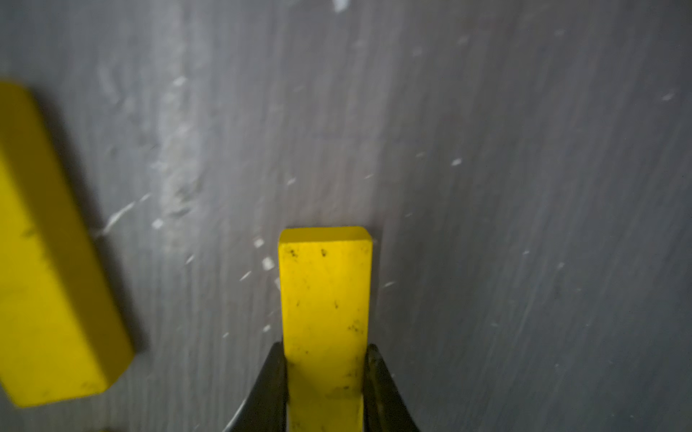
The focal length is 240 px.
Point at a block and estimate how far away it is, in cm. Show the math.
Location: (325, 257)
Endpoints: (283, 329), (367, 329)
Span in the image = 367 - 283 = 84 px
Real span ~ 2.7 cm
Depth = focal length * real span / span in the image = 240 * 2.7 / 84 = 7.7 cm
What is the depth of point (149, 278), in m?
0.09
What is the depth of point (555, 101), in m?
0.09
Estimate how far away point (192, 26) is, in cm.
6.9
